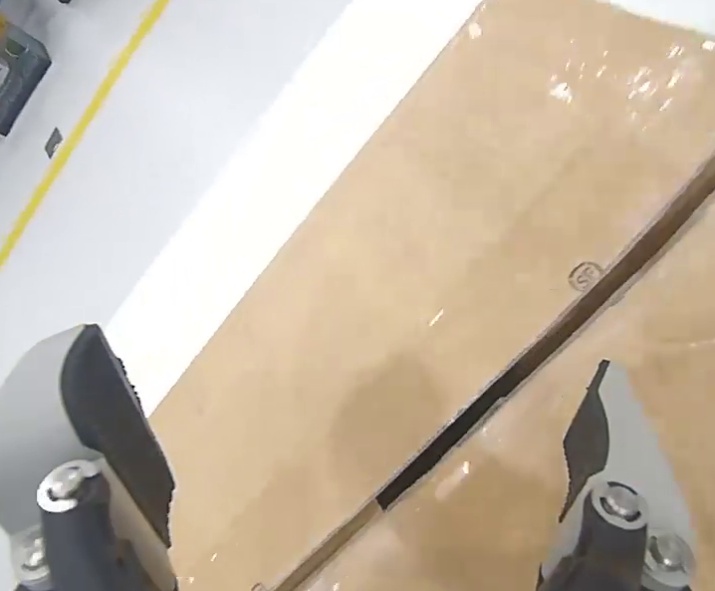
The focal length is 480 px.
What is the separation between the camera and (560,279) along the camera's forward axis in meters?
0.159

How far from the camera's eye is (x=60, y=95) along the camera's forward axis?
87.01 inches

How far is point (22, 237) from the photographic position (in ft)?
6.847

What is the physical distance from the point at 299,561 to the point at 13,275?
240.2cm

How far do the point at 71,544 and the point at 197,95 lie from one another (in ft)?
6.005

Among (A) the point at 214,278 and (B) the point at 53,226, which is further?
(B) the point at 53,226

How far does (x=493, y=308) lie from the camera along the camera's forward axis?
0.169m

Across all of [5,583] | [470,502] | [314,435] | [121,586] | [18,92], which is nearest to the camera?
[121,586]

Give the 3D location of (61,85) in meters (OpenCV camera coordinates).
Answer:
(-1.376, -0.977, 2.235)

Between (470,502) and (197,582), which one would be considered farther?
(197,582)

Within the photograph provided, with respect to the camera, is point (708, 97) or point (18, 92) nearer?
point (708, 97)

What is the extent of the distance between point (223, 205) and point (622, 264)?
0.431m

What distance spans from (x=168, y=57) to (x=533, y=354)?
6.687 ft

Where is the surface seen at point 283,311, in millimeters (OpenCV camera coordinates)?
(-34, 7, 218)

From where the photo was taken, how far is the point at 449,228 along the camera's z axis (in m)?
0.186

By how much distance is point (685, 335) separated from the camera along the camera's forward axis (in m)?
0.139

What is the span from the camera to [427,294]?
184mm

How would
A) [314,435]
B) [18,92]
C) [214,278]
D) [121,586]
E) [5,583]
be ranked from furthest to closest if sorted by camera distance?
[18,92], [5,583], [214,278], [314,435], [121,586]

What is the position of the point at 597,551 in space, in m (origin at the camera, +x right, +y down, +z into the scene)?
(0.039, 0.041, 0.072)

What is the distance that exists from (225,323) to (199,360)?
0.024 metres

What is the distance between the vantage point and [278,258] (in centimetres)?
22.7

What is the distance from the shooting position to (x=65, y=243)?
6.208 feet

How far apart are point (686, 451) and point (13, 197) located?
2.757 m
